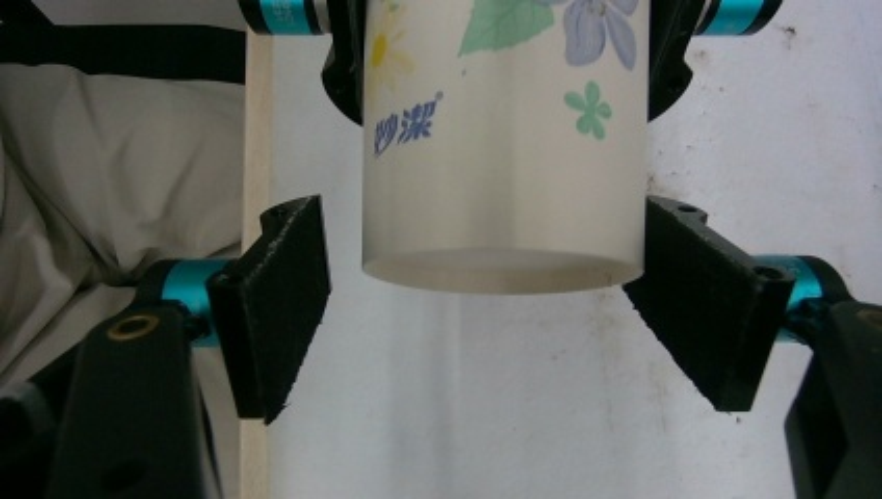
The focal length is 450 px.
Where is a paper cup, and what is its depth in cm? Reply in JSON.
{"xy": [506, 77], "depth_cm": 6.5}
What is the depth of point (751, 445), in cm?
19.1
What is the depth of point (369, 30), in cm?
8.7
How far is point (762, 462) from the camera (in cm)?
19.0
